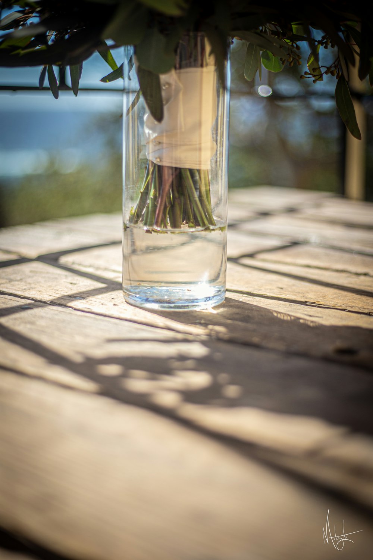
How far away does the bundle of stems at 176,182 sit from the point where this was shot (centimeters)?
74
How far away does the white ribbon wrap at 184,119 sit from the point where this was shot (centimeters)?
73
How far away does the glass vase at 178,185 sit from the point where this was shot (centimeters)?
74
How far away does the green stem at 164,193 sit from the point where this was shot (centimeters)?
74
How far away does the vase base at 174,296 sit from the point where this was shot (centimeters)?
76
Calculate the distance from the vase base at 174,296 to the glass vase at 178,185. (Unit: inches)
4
